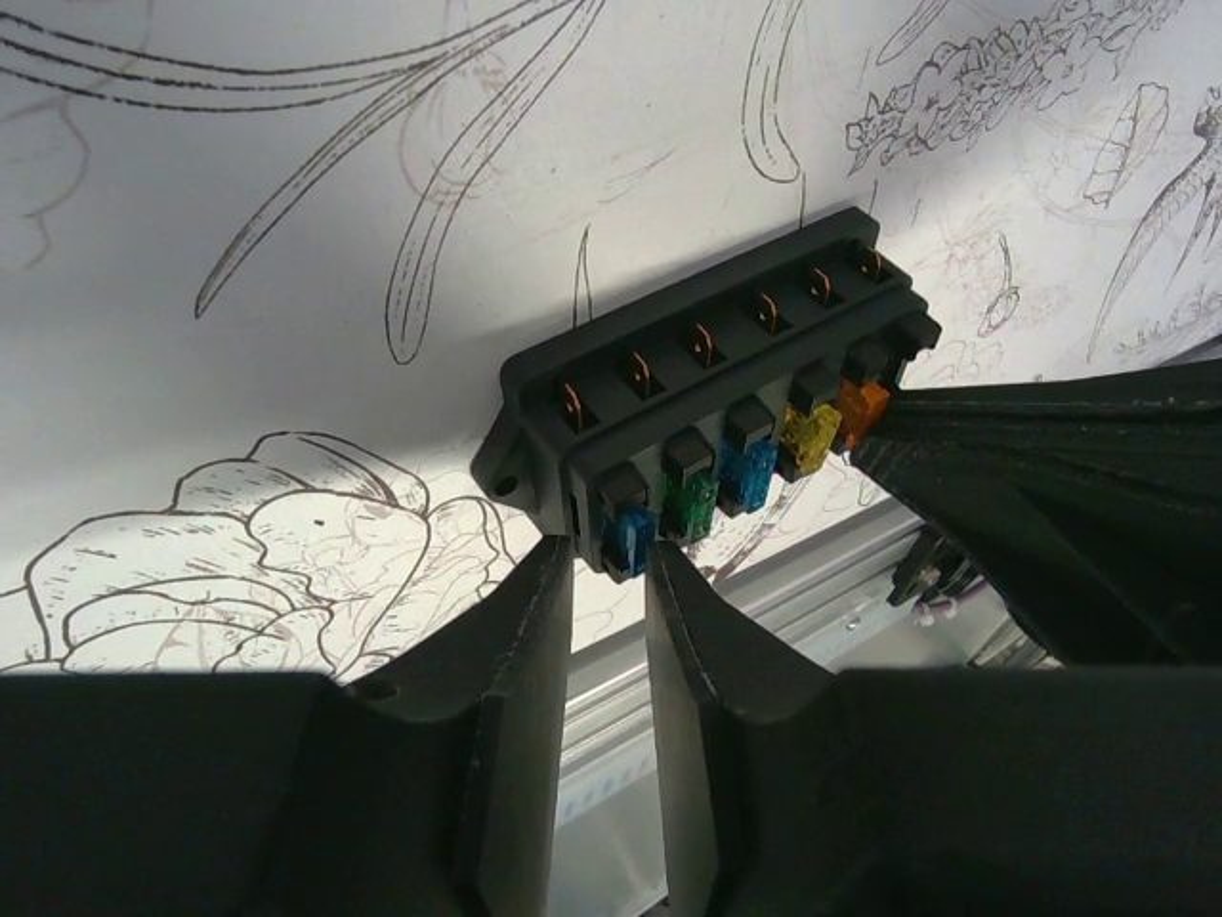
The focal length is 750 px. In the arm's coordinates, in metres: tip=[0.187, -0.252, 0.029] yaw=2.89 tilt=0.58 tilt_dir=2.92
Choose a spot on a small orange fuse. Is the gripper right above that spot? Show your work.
Small orange fuse: at (863, 405)
Spot straight below the gripper: (580, 551)
Error right in the image ≈ 0.066 m
Error up in the image ≈ 0.013 m
Image right, in the arm's axes = (cos(yaw), sin(yaw)) = (cos(2.89), sin(2.89)) = (-0.969, 0.249)
Image up, in the arm's axes = (-sin(yaw), cos(yaw)) = (-0.249, -0.969)
Move = error right · image right + error up · image up = 0.066 · (-0.969, 0.249) + 0.013 · (-0.249, -0.969) = (-0.067, 0.004) m
New position = tip + move = (0.187, -0.252) + (-0.067, 0.004) = (0.120, -0.248) m
Length of the move = √((-0.067)² + 0.004²) = 0.067 m
Lined up (within 0.02 m)? 0.067 ≥ 0.02, so no
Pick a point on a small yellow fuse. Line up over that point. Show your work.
Small yellow fuse: at (808, 434)
Spot straight below the gripper: (580, 551)
Error right in the image ≈ 0.054 m
Error up in the image ≈ 0.009 m
Image right, in the arm's axes = (cos(yaw), sin(yaw)) = (cos(2.89), sin(2.89)) = (-0.969, 0.249)
Image up, in the arm's axes = (-sin(yaw), cos(yaw)) = (-0.249, -0.969)
Move = error right · image right + error up · image up = 0.054 · (-0.969, 0.249) + 0.009 · (-0.249, -0.969) = (-0.055, 0.005) m
New position = tip + move = (0.187, -0.252) + (-0.055, 0.005) = (0.132, -0.247) m
Length of the move = √((-0.055)² + 0.005²) = 0.055 m
Lined up already (within 0.02 m)? 0.055 ≥ 0.02, so no
